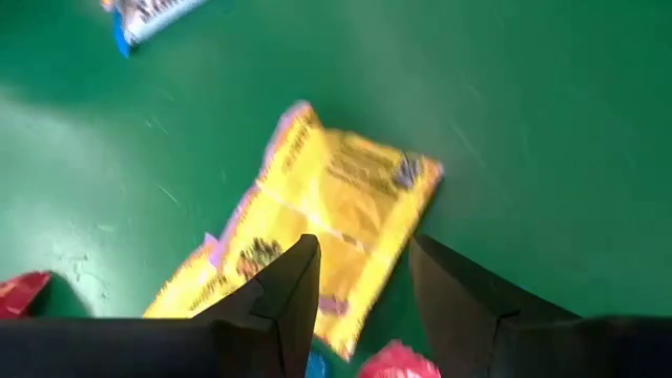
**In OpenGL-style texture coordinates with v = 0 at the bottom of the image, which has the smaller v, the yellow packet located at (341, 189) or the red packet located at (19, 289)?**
the red packet

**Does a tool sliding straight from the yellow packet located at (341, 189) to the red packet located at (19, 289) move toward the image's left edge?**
yes

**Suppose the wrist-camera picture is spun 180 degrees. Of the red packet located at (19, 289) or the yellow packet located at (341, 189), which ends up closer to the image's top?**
the red packet

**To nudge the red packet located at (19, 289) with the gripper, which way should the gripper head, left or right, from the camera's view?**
left

